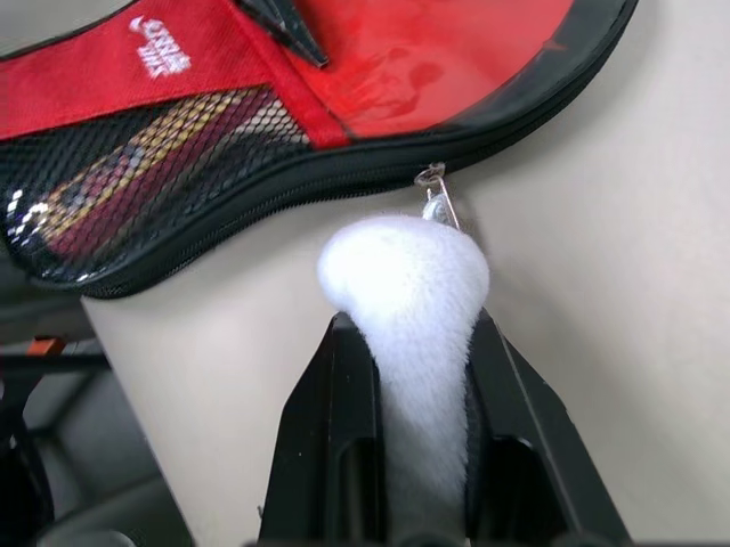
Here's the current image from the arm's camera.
(1) How far is the spot at pixel x=140, y=88 from where the picture was taken, in centimeters? Format: JSON
Solution: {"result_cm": 16.8}
(2) Is the camera closer to the spot at pixel x=193, y=135 than to the spot at pixel x=23, y=43? Format: JSON
Solution: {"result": true}
(3) Along the viewing direction, how far away is the spot at pixel x=257, y=73, in centimeters? Format: JSON
Solution: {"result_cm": 16.3}
(4) what depth is the spot at pixel x=337, y=78 at
Answer in centimeters. Format: JSON
Solution: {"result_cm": 15.7}
